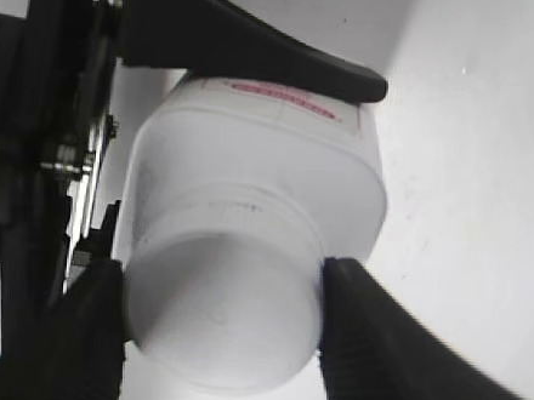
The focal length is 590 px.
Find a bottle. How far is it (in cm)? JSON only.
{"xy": [254, 181], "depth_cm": 11.6}
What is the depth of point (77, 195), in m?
0.17
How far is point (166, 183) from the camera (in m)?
0.12
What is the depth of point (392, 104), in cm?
21.0
